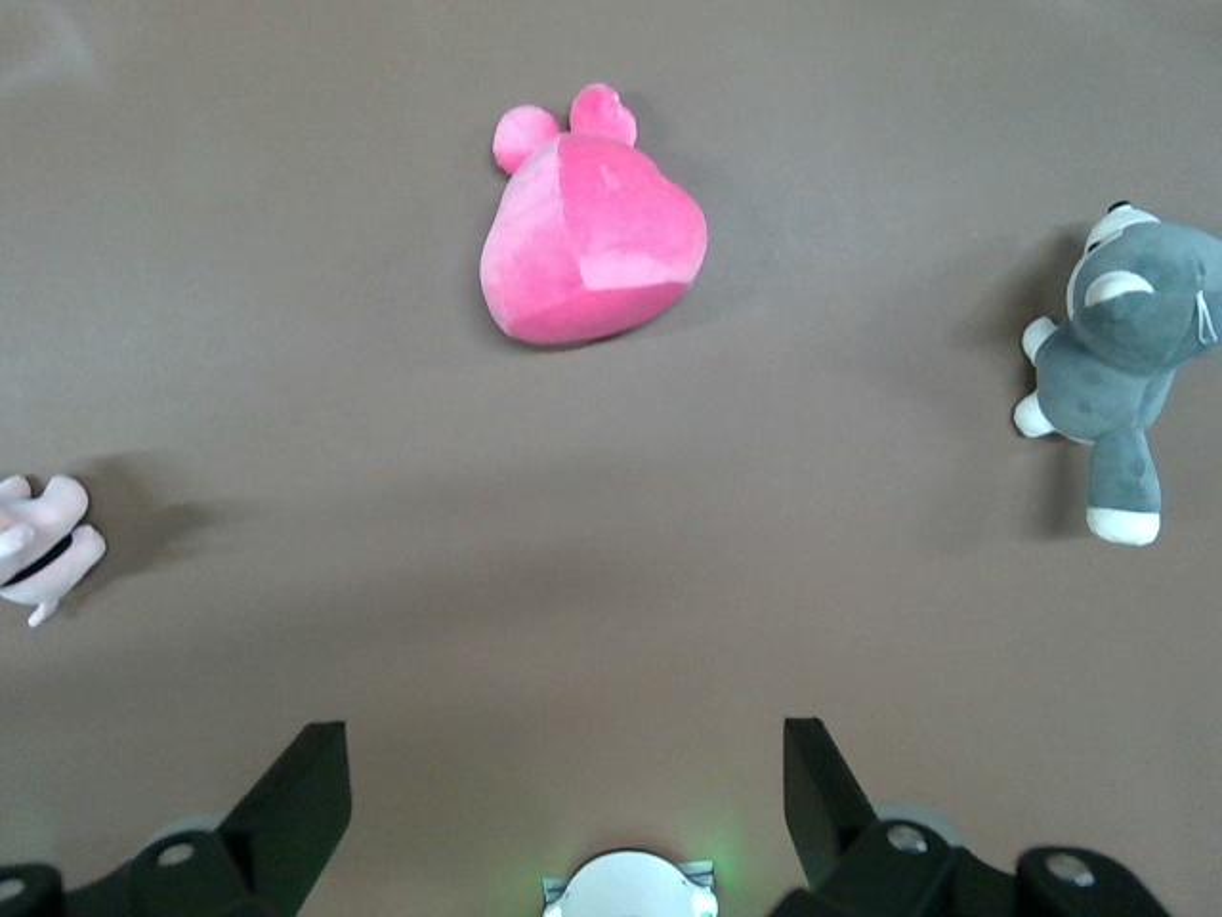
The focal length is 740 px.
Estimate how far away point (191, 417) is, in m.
0.720
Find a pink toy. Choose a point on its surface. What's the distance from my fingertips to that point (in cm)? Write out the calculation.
Where the fingertips would meet: pixel (566, 730), depth ≈ 16.4 cm
Pink toy: pixel (594, 239), depth ≈ 54.6 cm
Forward = object depth − fingertip depth = 54.6 − 16.4 = 38.2 cm
Right of the fingertips ≈ -0.4 cm
Down from the fingertips ≈ -22.4 cm
Distance = √(forward² + right² + down²) = √(38.2² + (-0.4)² + (-22.4)²) = 44.3 cm
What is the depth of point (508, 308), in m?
0.615
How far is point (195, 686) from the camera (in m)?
0.770
